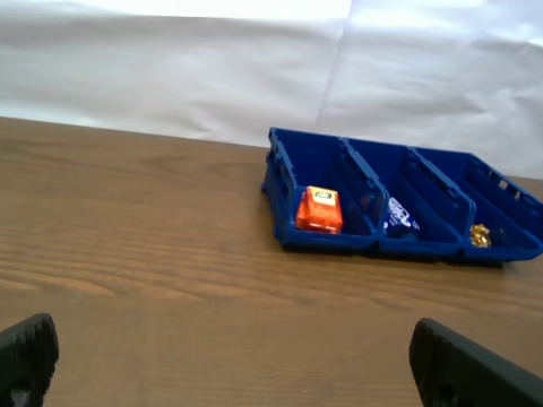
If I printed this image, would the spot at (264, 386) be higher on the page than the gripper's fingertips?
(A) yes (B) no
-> B
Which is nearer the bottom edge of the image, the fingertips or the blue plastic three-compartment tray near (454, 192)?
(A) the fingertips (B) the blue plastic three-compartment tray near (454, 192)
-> A
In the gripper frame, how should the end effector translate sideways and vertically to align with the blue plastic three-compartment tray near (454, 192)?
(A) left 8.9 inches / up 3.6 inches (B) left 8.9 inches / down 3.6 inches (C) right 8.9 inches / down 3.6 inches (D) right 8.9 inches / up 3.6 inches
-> C
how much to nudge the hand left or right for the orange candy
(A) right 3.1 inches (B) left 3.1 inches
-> A
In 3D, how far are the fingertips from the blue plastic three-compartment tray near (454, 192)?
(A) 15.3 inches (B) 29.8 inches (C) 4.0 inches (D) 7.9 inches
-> A
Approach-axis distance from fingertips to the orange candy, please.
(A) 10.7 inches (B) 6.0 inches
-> A
